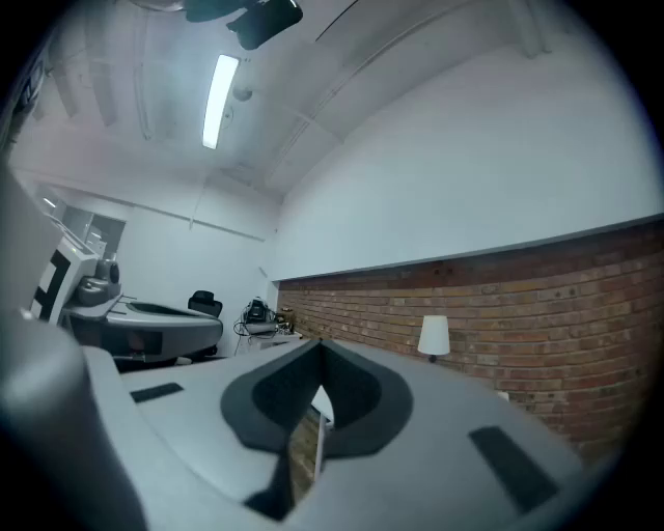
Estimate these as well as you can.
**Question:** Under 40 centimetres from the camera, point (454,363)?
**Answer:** No.

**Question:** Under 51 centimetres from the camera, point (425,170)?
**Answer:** No.

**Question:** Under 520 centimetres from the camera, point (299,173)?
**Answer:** Yes.

